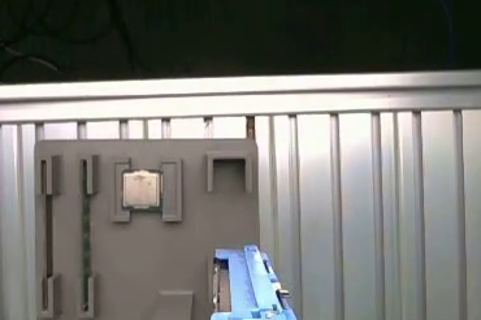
estimated width of the small chip: 3.4 centimetres
the grey plate seen at (94, 299) ↔ the disk seen at (248, 293) distance: 32.3 centimetres
farther object (the small chip | the disk): the small chip
